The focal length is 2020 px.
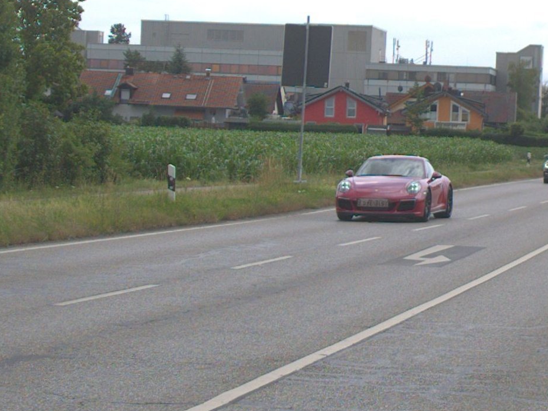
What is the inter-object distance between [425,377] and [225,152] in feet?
167

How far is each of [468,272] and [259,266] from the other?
244 cm

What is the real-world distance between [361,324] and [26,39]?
35.5 m

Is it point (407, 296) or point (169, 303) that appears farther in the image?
point (407, 296)

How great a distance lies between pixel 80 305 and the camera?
17814 millimetres

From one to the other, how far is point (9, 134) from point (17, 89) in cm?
282

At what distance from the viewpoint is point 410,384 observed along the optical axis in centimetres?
1259

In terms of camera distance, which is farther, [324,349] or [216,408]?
[324,349]

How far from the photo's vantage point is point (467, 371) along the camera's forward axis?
43.9ft

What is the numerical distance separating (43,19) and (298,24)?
8201 millimetres

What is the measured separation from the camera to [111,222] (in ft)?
103

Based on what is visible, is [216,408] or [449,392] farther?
[449,392]

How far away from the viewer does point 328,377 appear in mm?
12882

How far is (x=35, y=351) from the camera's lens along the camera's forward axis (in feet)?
45.3

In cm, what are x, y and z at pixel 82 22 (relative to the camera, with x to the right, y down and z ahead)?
(-535, -508, 5642)

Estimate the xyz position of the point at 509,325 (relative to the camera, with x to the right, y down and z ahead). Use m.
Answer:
(1.97, 1.00, 16.95)

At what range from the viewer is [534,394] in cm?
1227

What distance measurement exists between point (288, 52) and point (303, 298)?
105 feet

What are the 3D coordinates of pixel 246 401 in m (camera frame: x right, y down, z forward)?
(-0.16, 1.11, 11.51)

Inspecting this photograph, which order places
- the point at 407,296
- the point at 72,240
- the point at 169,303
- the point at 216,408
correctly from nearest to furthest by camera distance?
1. the point at 216,408
2. the point at 169,303
3. the point at 407,296
4. the point at 72,240

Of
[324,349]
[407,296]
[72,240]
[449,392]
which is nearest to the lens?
[449,392]

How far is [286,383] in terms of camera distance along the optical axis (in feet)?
40.7

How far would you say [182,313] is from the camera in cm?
1714
